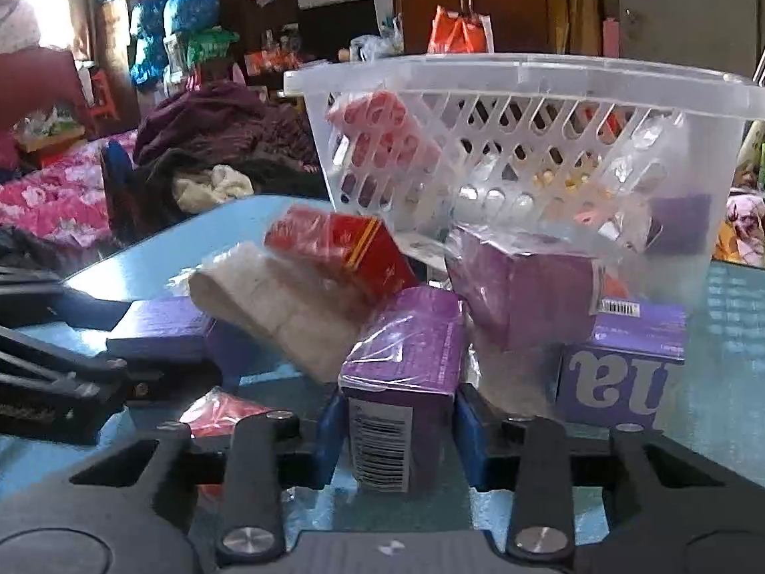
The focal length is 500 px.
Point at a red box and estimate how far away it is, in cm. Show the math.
Position in the image: (345, 251)
Opposite edges: (331, 278), (364, 216)
Apparent size = sqrt((364 - 331)^2 + (278 - 216)^2) = 70 px
Physical size: about 2.6 cm
Distance from the camera = focal length * physical size / apparent size = 500 * 2.6 / 70 = 18.6 cm
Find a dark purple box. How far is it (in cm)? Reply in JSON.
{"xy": [398, 385], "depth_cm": 12.5}
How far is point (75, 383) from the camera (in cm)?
13.1
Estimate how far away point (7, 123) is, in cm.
210.1
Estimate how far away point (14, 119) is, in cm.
213.6
